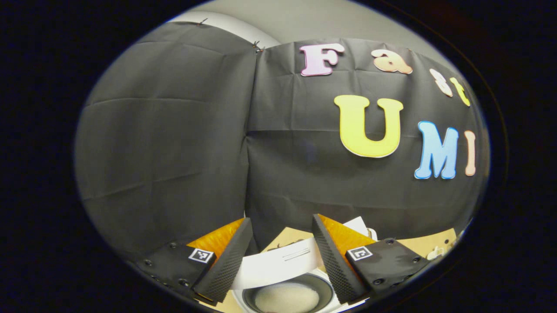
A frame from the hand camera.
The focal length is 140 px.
> Looking at this photo, what's the depth of the spot at (377,98)? No need to be exact.
It's 495mm away.
> is the spot at (189,141) nearer to camera compared to the spot at (221,221)
Return a boolean.
True
> Which is closer: the spot at (201,156), the spot at (171,181)?
The closer one is the spot at (171,181).
> please estimate depth for the spot at (345,94)
No need to be exact.
It's roughly 579mm from the lens.
> Estimate the camera's range to the spot at (199,230). No need to be exact.
It's roughly 595mm from the lens.
